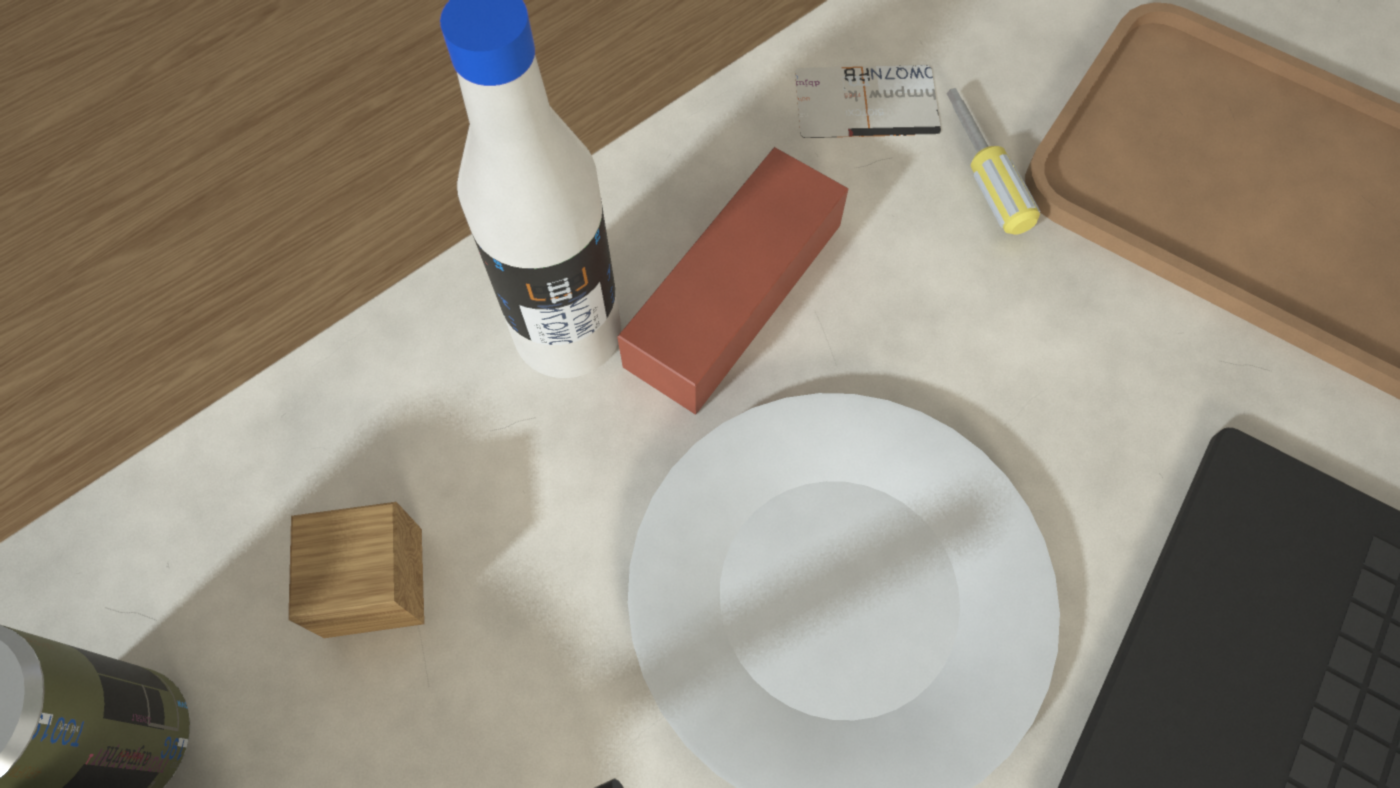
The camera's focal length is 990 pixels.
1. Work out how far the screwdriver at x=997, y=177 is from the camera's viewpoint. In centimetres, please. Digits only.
56.8
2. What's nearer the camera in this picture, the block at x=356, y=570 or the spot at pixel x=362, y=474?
block at x=356, y=570
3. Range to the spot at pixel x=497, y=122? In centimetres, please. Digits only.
36.9
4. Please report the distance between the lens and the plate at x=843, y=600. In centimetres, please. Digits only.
48.8
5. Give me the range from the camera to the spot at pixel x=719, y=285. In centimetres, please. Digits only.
52.0
